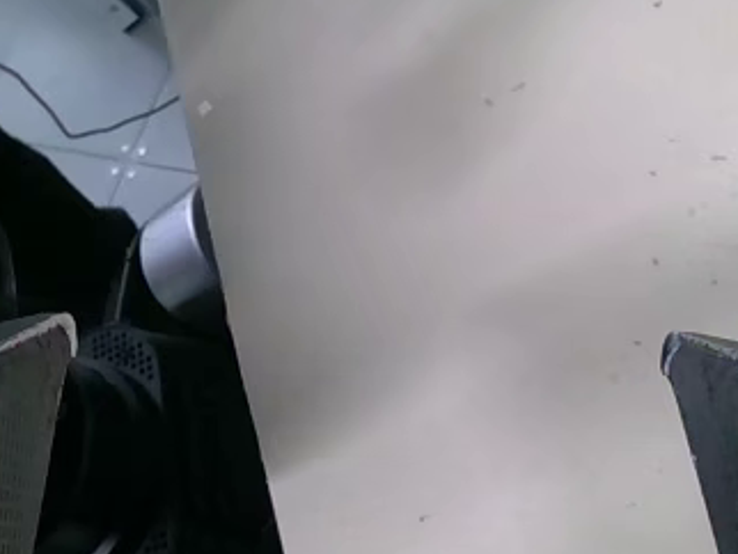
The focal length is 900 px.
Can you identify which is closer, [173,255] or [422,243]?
[422,243]

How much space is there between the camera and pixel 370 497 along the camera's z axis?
0.20m

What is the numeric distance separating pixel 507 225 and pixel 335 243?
0.05 meters

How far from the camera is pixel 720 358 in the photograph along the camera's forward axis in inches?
3.63

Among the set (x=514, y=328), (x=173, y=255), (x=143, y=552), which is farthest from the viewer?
(x=173, y=255)

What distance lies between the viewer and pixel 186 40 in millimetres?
291

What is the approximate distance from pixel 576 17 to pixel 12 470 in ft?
0.58

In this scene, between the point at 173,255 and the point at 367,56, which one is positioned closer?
the point at 367,56

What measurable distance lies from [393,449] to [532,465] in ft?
0.11

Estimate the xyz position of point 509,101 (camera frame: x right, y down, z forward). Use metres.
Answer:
(0.033, -0.042, 0.218)

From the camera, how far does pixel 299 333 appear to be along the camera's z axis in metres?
0.23

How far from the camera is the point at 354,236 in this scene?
0.754 ft

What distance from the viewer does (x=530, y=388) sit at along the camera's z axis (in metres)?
0.19

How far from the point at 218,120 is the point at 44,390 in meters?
0.19

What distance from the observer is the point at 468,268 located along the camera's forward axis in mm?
209

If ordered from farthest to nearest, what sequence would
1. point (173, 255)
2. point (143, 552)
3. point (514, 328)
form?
point (173, 255) > point (143, 552) > point (514, 328)

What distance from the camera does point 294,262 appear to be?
238mm

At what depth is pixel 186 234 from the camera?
397 millimetres

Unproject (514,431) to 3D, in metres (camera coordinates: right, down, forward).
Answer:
(0.030, 0.032, 0.189)

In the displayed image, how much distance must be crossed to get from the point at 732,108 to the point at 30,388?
0.15 m

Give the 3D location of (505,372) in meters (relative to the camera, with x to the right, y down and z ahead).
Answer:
(0.029, 0.020, 0.195)

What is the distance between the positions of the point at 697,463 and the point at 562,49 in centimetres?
13.7
